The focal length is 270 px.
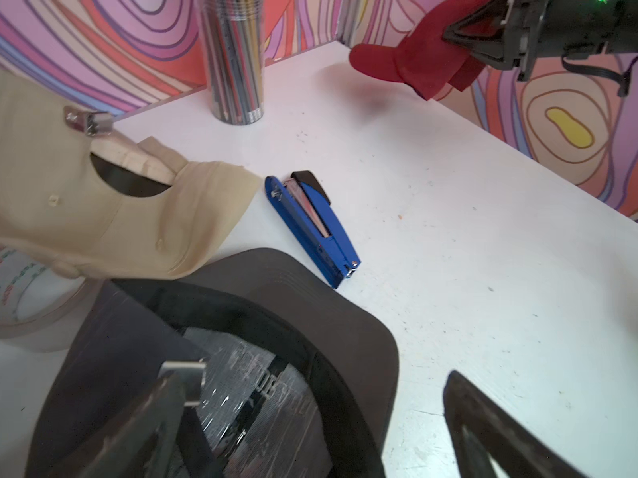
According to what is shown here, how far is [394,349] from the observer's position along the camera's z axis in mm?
232

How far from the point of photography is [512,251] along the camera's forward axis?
377 mm

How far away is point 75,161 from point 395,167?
39.4 centimetres

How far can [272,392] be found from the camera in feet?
0.731

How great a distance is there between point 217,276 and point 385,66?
0.373m

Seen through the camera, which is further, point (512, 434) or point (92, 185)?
point (92, 185)

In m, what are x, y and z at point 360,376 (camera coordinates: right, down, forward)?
(0.031, 0.099, 0.209)

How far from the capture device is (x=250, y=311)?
0.229 m

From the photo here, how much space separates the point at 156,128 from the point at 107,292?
1.060 ft

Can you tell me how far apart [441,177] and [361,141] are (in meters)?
0.140

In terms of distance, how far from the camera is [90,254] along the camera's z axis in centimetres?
20.3

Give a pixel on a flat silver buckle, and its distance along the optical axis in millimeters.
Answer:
(195,380), 130 millimeters

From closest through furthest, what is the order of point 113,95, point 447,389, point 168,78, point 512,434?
point 512,434, point 447,389, point 113,95, point 168,78

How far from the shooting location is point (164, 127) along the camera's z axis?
0.392 m

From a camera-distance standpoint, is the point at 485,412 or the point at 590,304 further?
the point at 590,304

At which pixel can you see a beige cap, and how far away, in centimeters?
[50, 187], 20.2 centimeters

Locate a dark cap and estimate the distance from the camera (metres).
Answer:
(289,289), 0.267 metres

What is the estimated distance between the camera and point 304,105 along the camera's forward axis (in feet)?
1.579

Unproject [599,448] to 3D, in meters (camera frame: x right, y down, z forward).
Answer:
(0.262, 0.184, 0.263)

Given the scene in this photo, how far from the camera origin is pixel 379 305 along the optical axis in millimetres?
301

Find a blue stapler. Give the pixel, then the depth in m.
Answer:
[314, 227], 0.310 m
